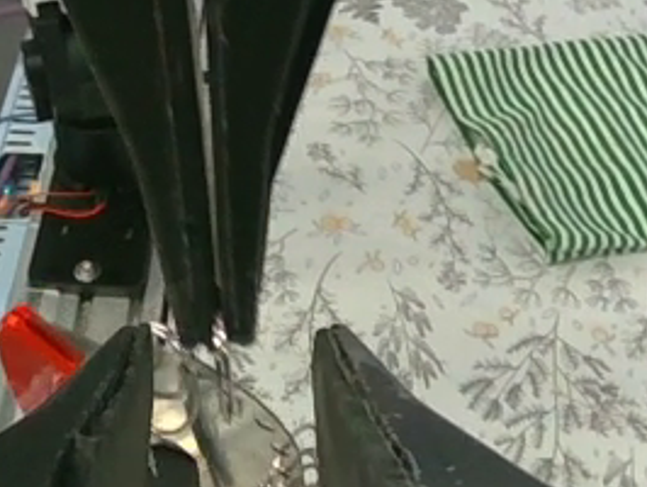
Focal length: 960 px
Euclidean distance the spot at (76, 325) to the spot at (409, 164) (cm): 24.7
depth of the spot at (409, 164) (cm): 64.8
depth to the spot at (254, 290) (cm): 16.4
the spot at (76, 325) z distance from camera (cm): 54.4
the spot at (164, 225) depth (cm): 15.4
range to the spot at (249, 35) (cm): 13.7
